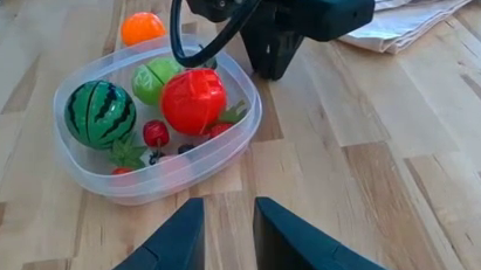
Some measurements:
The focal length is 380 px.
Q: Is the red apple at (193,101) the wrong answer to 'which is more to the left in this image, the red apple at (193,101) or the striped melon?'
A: yes
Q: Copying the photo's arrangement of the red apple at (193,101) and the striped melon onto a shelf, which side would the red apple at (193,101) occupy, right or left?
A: right
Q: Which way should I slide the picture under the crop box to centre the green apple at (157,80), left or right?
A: right
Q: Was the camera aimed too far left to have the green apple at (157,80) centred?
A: no
